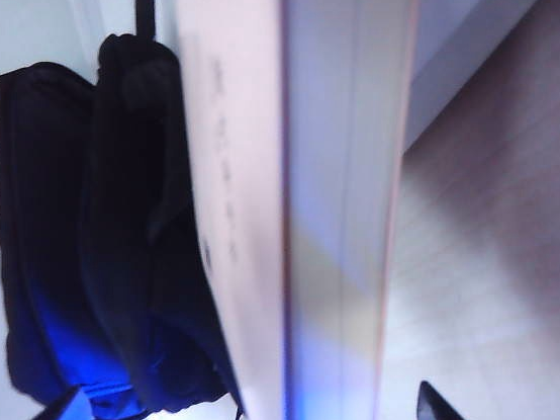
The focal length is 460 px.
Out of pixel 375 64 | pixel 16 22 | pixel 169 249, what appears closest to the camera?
pixel 375 64

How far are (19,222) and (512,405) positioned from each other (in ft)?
1.051

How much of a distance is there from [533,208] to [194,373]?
272mm

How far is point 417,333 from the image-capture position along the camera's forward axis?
185mm

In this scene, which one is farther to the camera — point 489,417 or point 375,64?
point 489,417

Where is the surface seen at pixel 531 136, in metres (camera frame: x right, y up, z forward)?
(0.065, 0.019, 0.117)

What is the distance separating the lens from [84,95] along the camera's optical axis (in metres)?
0.449

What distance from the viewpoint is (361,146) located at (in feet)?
0.214

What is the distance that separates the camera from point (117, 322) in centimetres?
27.4

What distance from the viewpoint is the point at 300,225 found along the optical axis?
0.069 metres

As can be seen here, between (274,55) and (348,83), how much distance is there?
0.41 inches

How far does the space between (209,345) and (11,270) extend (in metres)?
0.147

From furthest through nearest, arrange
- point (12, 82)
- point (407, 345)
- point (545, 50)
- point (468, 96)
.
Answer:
1. point (12, 82)
2. point (407, 345)
3. point (468, 96)
4. point (545, 50)

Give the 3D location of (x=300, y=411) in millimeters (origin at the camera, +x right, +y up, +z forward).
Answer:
(4, -38, 86)

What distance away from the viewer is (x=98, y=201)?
0.900 ft

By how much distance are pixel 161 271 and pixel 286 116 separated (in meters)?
0.223

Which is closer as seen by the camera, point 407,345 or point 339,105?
point 339,105

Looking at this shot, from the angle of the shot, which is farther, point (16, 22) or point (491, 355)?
point (16, 22)

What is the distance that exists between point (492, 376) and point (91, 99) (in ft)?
1.405

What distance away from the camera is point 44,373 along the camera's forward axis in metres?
0.335

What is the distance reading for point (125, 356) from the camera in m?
0.286

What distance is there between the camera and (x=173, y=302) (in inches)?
10.80

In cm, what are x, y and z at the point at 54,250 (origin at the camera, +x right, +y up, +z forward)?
(-16.2, -2.9, 33.8)
